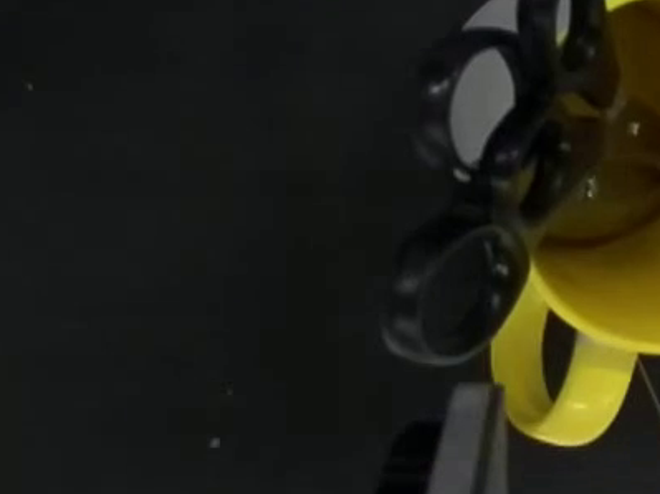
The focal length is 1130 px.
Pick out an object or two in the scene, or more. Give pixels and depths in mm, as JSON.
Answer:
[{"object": "scissors", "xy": [536, 144], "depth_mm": 206}]

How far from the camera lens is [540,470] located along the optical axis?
35.3 cm

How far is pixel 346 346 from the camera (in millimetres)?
342

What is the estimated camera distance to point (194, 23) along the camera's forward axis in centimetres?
32.0

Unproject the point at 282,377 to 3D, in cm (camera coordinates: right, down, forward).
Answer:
(-1.3, 3.9, 34.4)

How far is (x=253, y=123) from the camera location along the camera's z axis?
326 millimetres

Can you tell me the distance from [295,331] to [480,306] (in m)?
0.141

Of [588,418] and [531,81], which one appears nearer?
[531,81]

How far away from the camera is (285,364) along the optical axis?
34.4cm

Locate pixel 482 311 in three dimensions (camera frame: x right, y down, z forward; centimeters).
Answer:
(2.8, 1.2, 20.6)

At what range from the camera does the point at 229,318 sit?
34.0cm

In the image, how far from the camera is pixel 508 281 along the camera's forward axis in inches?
8.24

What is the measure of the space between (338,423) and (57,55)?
0.129m

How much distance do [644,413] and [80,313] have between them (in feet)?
0.559

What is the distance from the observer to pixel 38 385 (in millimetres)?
345

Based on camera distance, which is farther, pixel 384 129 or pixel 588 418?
pixel 384 129

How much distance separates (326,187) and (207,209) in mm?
33

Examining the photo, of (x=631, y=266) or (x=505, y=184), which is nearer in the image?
(x=505, y=184)
